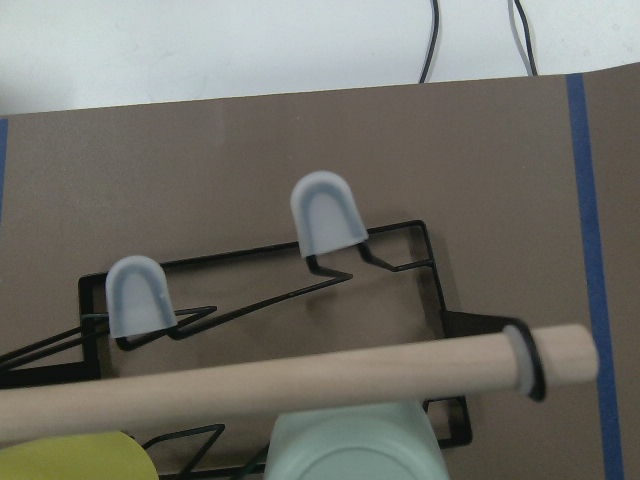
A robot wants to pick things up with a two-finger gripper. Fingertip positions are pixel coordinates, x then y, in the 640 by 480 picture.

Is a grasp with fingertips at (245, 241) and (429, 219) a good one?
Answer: Yes

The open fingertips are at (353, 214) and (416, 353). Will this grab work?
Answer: No

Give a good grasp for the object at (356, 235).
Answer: [[278, 243], [391, 213]]

